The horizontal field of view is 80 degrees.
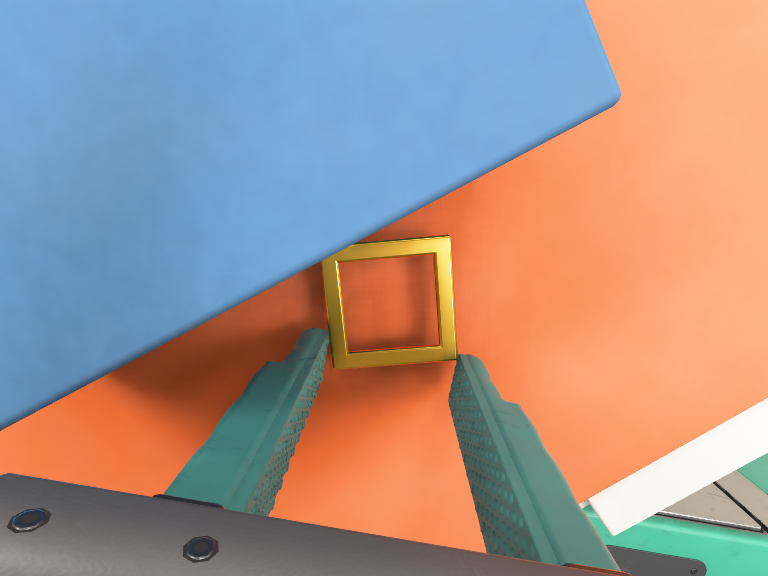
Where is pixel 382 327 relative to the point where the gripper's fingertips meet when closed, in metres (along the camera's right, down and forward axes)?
(-0.003, -0.016, 0.017)

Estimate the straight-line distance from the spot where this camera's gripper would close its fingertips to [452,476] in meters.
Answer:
0.079

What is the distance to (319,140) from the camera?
80mm

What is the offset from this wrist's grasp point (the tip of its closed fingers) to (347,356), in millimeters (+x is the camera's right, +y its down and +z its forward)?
(-19, -5, -4)

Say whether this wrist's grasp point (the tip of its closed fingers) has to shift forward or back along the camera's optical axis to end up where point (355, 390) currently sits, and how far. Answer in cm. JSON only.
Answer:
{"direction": "forward", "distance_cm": 2.4}

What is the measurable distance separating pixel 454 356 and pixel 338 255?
6.7 cm

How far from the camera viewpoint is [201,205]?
83mm

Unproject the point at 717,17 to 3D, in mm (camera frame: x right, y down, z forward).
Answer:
(140, -113, 191)

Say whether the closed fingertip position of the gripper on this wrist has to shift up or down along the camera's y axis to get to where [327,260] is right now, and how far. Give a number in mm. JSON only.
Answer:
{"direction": "up", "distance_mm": 47}

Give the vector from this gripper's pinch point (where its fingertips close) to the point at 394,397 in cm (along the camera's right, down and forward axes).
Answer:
(0.3, 2.0, 2.5)

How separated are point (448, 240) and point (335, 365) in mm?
74

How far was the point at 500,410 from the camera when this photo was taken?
0.490ft

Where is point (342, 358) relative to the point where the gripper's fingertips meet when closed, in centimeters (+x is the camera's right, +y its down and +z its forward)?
(-2.1, -0.4, -0.4)

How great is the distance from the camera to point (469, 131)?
79 mm

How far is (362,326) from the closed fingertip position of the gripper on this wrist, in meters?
0.027

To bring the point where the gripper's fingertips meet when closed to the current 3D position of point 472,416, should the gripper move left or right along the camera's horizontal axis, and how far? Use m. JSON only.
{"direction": "right", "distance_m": 0.028}

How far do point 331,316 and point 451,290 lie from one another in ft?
0.173

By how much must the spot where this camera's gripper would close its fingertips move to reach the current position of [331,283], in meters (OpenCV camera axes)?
(-0.025, -0.037, -0.011)

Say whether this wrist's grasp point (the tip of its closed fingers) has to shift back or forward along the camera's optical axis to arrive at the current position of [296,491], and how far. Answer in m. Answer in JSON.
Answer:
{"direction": "forward", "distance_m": 0.037}

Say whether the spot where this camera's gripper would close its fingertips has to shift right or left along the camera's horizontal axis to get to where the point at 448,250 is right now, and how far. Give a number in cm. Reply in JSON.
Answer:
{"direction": "right", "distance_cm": 2.5}
